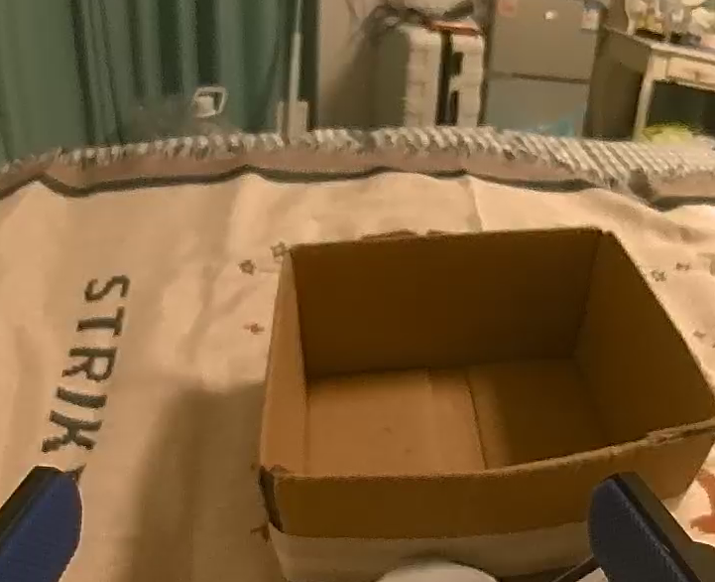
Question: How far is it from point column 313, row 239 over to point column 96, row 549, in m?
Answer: Just about 0.36 metres.

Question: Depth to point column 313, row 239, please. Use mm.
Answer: 588 millimetres from the camera.

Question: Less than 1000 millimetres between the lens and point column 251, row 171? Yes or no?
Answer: yes

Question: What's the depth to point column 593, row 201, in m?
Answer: About 0.67 metres.

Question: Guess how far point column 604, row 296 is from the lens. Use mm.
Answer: Point column 604, row 296 sits about 393 millimetres away.

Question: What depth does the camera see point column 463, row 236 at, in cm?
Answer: 39 centimetres or so.

